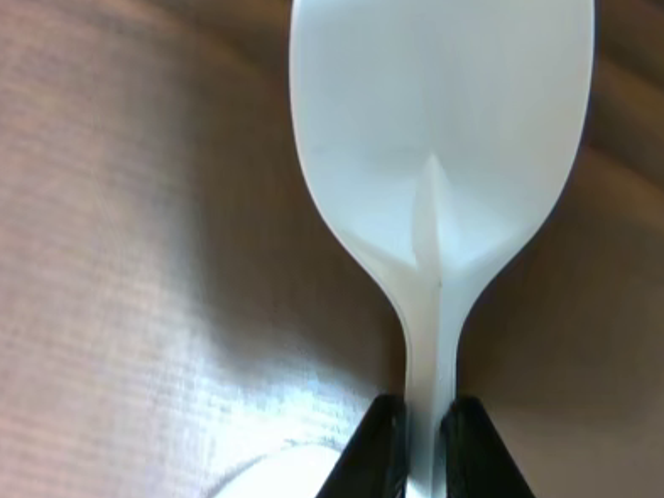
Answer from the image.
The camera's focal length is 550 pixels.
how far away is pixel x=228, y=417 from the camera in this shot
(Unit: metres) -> 0.109m
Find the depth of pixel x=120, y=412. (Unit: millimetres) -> 111mm
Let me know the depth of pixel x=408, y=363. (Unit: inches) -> 3.8in
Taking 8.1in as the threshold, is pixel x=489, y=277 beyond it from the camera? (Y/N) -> N
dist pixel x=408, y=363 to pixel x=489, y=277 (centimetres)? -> 2.2cm
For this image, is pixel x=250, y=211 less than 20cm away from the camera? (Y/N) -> Y
